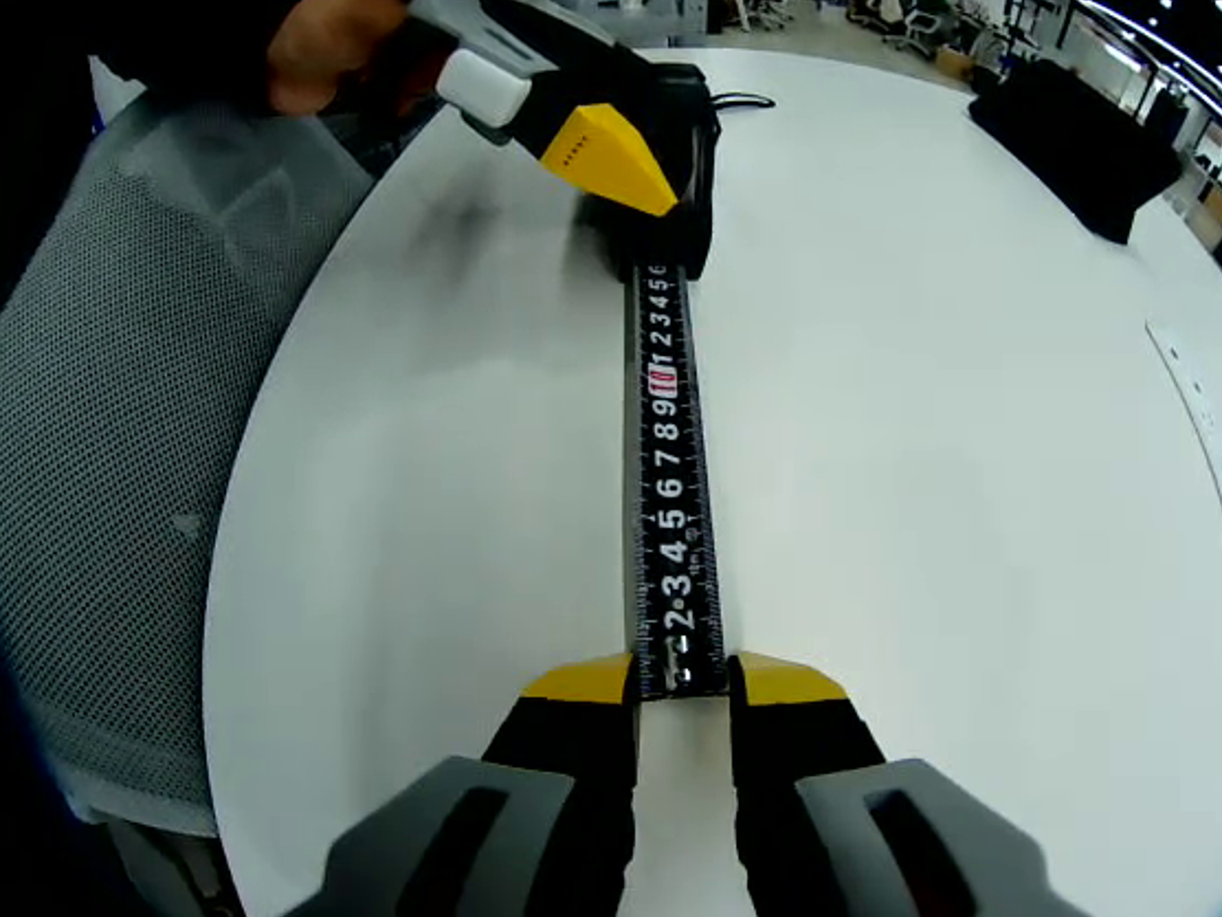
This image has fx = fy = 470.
What would you say the width of the tape measure is? Round it.
0.02m.
